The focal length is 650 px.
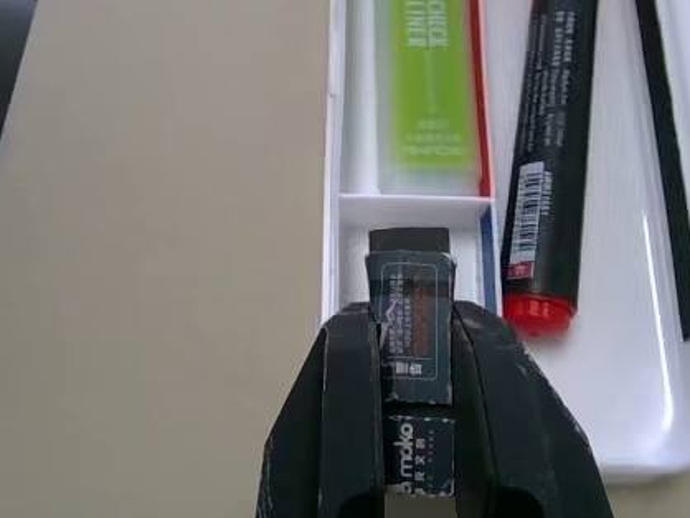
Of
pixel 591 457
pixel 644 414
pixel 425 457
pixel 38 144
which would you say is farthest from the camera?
pixel 38 144

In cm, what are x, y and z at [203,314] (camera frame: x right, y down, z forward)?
(-3.4, 1.3, 15.6)

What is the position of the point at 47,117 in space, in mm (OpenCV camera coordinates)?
(-77, -37, 172)

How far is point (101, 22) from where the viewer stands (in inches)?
7.22

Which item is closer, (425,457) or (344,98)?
(425,457)

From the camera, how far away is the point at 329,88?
0.568ft

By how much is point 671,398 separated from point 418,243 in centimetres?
7.4

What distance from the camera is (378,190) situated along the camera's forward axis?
0.16 metres

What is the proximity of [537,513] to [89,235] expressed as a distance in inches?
4.99

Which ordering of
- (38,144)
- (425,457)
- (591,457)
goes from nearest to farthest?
(591,457) → (425,457) → (38,144)

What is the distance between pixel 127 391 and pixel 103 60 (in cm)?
9.1

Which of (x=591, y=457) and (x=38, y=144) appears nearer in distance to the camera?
(x=591, y=457)

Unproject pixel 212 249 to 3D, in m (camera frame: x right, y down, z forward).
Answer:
(-0.033, -0.002, 0.162)

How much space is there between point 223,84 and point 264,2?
0.03 metres

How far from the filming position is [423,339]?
0.11 meters

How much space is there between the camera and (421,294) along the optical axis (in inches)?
4.49

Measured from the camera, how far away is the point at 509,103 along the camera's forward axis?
174 millimetres

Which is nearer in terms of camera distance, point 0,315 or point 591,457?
point 591,457

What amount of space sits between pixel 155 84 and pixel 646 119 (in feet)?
0.43

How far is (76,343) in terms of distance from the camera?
152 mm

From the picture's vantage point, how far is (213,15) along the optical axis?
0.18m

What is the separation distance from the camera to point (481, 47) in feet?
0.56

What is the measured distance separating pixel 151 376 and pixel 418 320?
0.233ft
